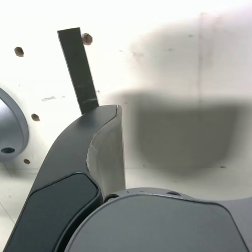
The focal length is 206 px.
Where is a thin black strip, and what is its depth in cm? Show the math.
Location: (78, 68)
Endpoints: (69, 72), (89, 67)
Size in pixels = √((89 - 69)² + (72 - 67)²) = 21 px
Actual size ≈ 1.9 cm
Distance = focal length × actual size / size in pixels = 206 × 1.9 / 21 = 18.6 cm
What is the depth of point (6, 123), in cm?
20.5
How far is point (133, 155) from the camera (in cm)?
22.3
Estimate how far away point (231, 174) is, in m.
0.22
